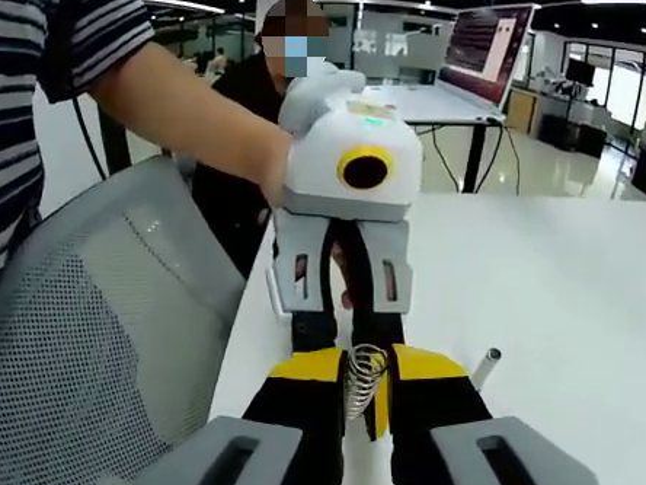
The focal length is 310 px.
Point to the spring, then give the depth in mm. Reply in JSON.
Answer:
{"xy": [363, 383], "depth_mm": 127}

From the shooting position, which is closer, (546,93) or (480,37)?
(480,37)

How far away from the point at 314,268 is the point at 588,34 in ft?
22.35

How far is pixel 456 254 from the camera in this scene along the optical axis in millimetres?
388

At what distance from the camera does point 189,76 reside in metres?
0.23

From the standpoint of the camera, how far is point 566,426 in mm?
168

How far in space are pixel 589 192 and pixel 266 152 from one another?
371.9cm

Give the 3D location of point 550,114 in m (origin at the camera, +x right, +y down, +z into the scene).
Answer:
(3.606, -1.998, 3.620)

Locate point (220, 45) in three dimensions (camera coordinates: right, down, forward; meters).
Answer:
(-2.013, -3.551, 4.652)

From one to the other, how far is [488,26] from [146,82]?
0.68 m

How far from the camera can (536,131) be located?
3.87m

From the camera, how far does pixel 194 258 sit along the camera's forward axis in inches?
11.68

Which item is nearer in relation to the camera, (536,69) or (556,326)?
(556,326)

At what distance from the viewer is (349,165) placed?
0.15 meters

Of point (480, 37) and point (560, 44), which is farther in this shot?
point (560, 44)

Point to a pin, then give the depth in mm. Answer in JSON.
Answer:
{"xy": [483, 370], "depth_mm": 199}

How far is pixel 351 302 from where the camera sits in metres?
0.20

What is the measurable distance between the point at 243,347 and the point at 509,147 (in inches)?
169.49

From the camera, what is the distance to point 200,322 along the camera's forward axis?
281 mm
